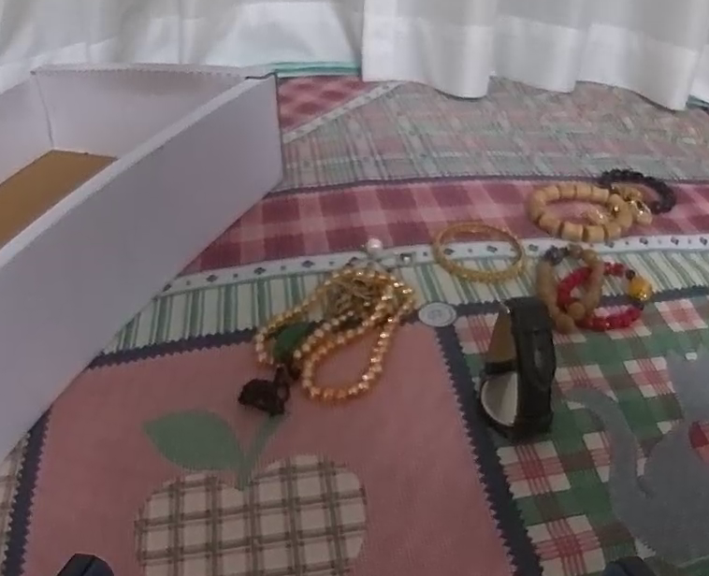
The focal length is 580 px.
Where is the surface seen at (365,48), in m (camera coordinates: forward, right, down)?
(0.662, 0.013, -0.294)

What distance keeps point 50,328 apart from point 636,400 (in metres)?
0.341

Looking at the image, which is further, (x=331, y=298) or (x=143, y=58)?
(x=143, y=58)

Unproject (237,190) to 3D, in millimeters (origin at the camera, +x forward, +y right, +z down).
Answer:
(438, -90, -77)

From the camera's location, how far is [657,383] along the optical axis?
0.315 metres

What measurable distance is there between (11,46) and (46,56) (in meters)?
0.051

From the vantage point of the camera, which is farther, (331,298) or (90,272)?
(331,298)

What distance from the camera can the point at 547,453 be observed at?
0.279 m

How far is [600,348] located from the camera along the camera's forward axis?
337 mm

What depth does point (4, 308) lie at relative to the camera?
0.262 metres

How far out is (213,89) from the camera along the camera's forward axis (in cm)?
44.8

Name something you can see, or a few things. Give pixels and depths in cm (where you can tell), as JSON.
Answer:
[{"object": "beaded necklace", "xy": [346, 339]}, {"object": "patchwork quilt", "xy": [267, 414], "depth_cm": 30.2}]

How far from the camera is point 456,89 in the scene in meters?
0.641

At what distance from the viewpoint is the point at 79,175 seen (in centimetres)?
52.7

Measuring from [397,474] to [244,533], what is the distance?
0.263 feet

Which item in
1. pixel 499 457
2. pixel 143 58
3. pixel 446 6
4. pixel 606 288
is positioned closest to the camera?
pixel 499 457

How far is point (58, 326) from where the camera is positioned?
303 mm

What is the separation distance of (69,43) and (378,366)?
600mm
